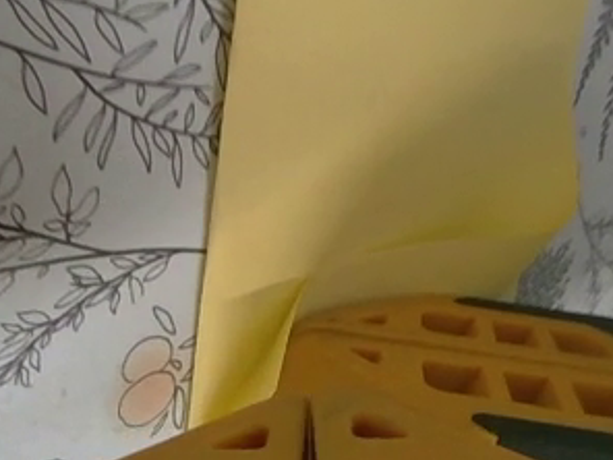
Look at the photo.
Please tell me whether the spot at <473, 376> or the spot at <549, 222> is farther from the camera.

The spot at <549, 222>.

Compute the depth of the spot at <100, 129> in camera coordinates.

10.0 centimetres.

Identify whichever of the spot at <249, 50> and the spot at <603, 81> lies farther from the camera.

The spot at <603, 81>.

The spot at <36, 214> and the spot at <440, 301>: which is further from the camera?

The spot at <440, 301>.

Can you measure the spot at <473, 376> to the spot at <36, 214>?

7.5 centimetres.

